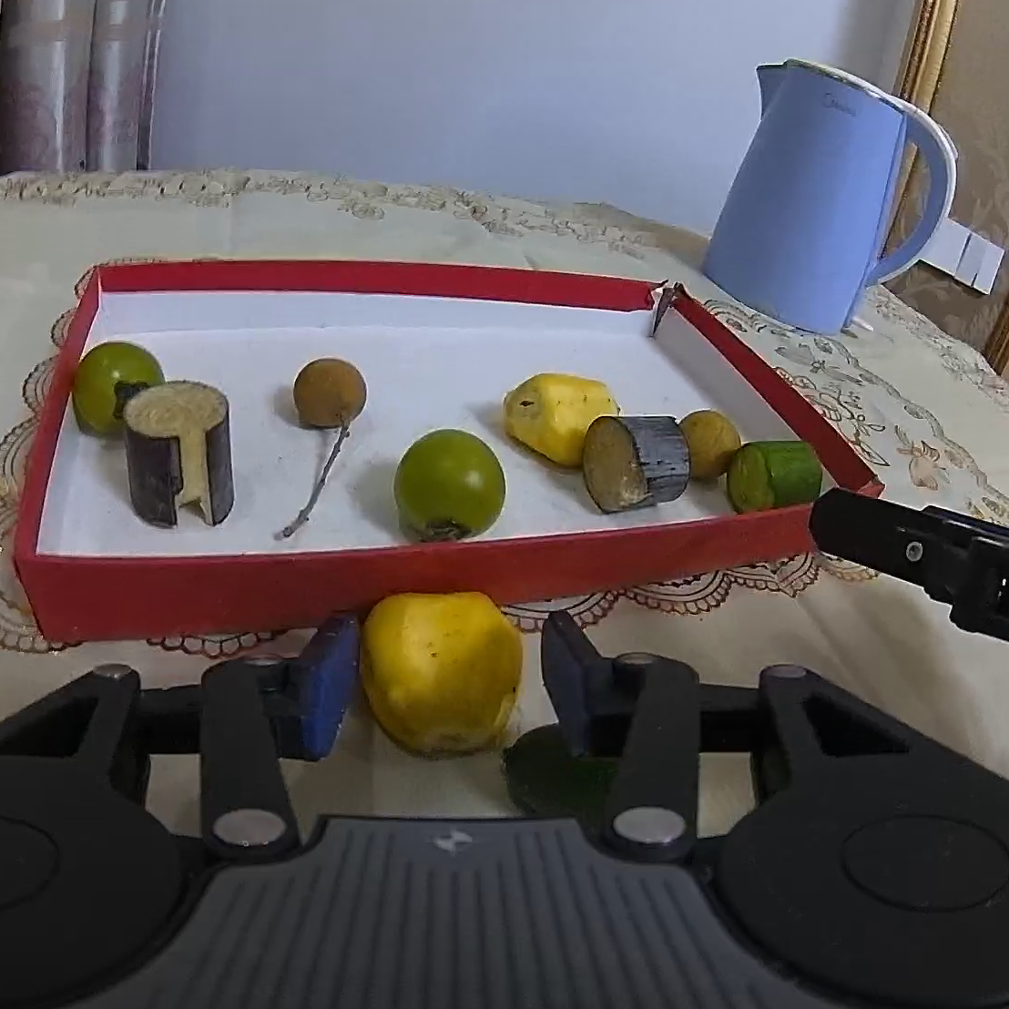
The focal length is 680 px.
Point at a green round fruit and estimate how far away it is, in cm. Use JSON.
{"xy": [449, 488], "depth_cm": 20.4}
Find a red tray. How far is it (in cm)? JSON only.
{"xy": [439, 341], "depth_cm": 33.2}
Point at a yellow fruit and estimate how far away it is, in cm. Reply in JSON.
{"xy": [439, 657], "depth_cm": 15.5}
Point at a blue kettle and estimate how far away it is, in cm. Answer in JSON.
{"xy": [799, 238], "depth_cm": 50.2}
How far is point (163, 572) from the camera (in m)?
0.149
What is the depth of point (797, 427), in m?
0.297
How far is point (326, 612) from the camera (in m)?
0.176
